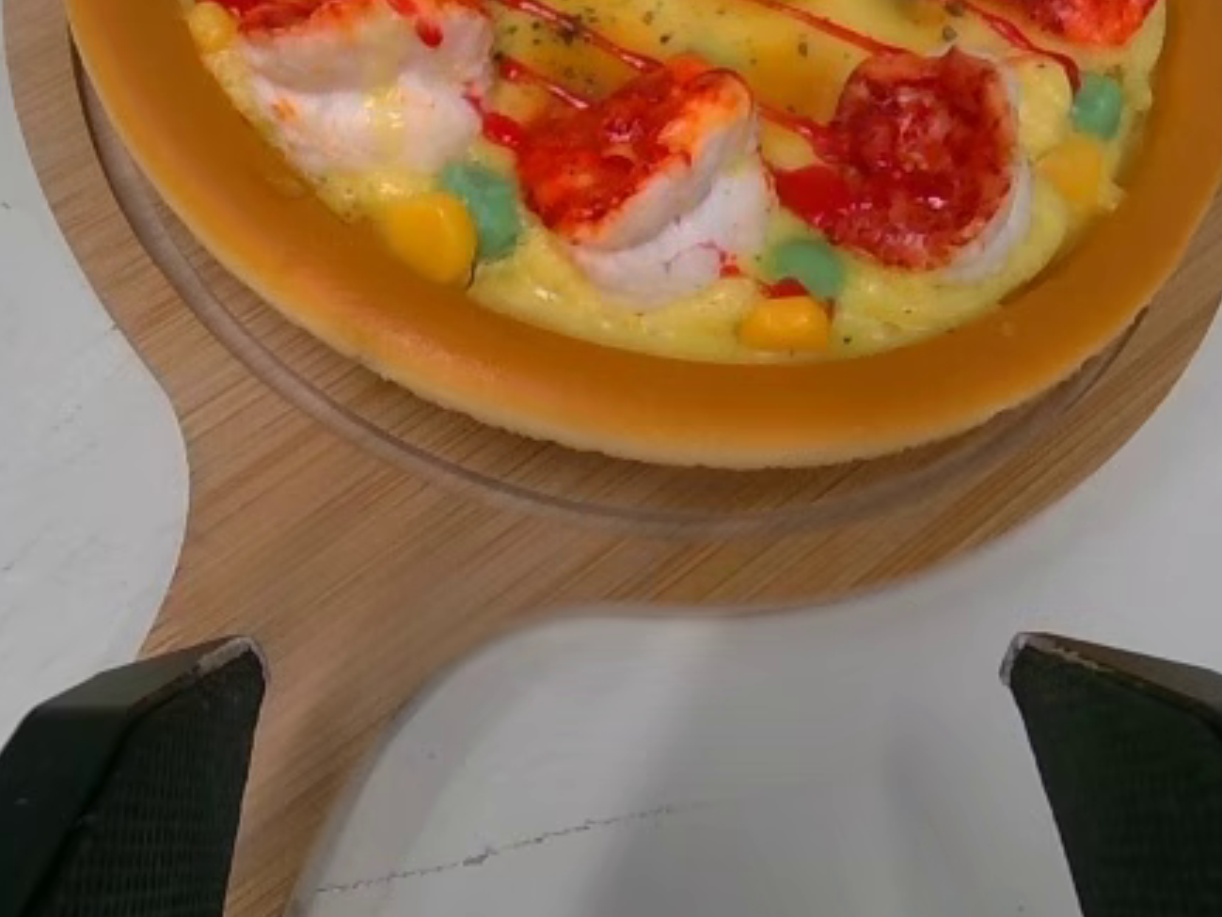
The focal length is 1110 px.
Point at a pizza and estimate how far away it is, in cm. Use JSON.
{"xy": [684, 122], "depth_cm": 12.3}
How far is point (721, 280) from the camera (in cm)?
13.3
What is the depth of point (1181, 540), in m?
0.149
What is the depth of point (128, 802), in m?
0.072
